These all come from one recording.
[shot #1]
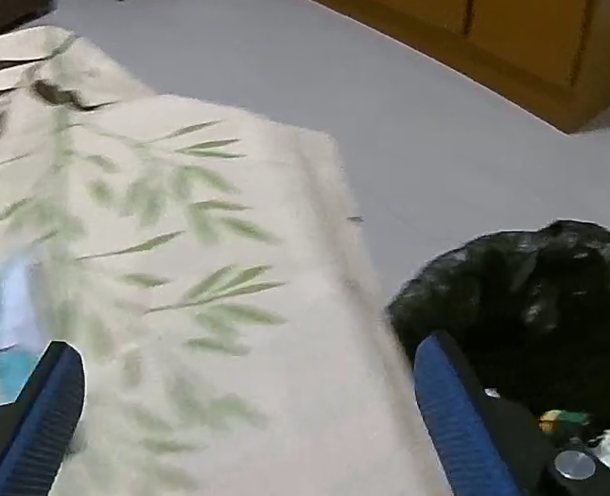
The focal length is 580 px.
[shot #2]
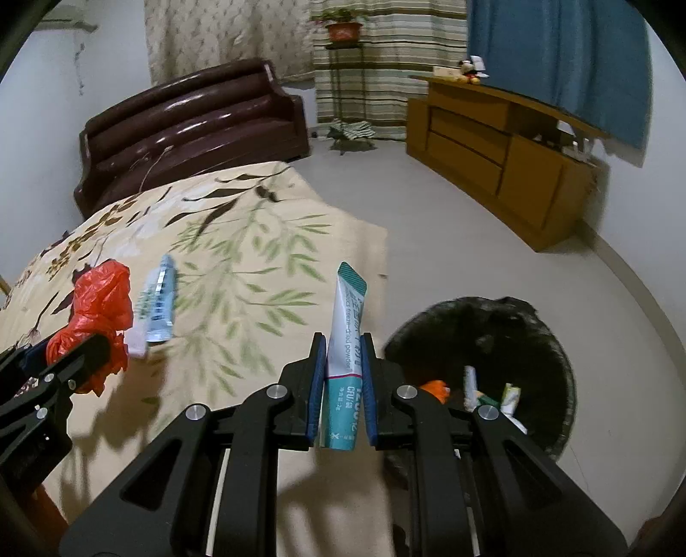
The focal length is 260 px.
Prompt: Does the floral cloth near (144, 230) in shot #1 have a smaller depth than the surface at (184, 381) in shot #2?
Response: no

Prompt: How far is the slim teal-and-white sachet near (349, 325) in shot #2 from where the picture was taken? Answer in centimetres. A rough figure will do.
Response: 12cm

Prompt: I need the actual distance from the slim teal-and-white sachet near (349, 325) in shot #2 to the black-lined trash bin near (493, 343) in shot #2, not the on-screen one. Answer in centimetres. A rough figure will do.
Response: 27cm

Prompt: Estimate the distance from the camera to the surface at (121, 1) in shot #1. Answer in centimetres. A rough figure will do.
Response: 193cm

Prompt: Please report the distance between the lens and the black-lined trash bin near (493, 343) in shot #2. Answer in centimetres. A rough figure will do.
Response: 30cm

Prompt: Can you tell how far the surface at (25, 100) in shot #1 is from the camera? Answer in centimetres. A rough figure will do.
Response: 33cm

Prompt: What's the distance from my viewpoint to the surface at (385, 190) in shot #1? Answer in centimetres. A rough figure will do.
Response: 117cm

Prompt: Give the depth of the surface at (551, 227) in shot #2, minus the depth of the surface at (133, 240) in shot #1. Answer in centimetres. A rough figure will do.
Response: 75cm

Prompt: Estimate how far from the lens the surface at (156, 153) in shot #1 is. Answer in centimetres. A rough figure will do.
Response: 27cm

